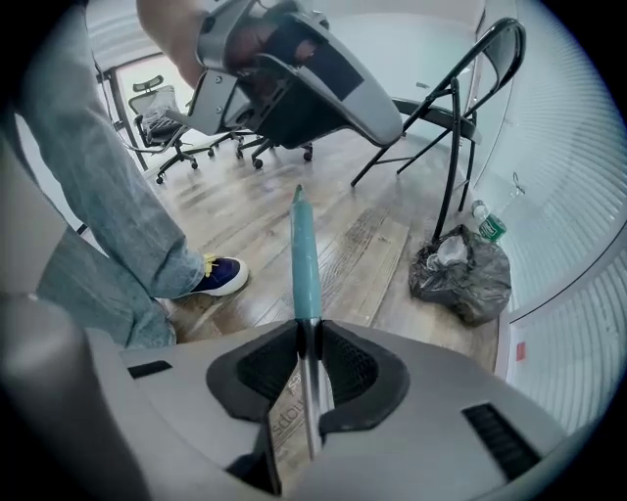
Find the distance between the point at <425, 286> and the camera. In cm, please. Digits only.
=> 32.0
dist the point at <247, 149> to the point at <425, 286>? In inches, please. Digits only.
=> 72.1
